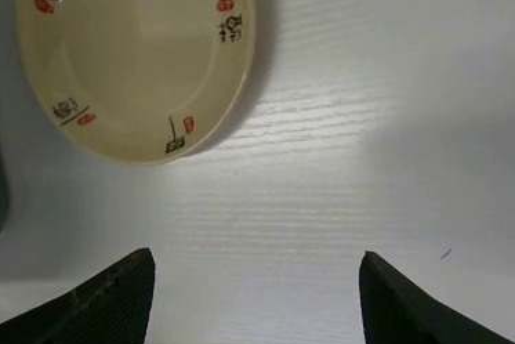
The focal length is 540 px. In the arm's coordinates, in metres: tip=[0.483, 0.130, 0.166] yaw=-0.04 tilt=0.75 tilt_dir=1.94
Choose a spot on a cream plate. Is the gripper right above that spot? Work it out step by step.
Cream plate: pixel (140, 17)
Where the gripper would land: (364, 178)
Gap right in the picture: about -0.127 m
Gap up in the picture: about 0.085 m
Picture right, in the arm's axes = (cos(yaw), sin(yaw)) = (cos(-0.04), sin(-0.04)) = (0.999, -0.040)
Picture up, in the arm's axes = (-sin(yaw), cos(yaw)) = (0.040, 0.999)
Move = gap right * picture right + gap up * picture up = -0.127 * (0.999, -0.040) + 0.085 * (0.040, 0.999) = (-0.123, 0.090) m
Goal = tip + move = (0.483, 0.130) + (-0.123, 0.090) = (0.360, 0.220) m
Distance to move = sqrt((-0.123)^2 + 0.090^2) = 0.152 m
Lined up (within 0.02 m)? 0.152 >= 0.02, so no
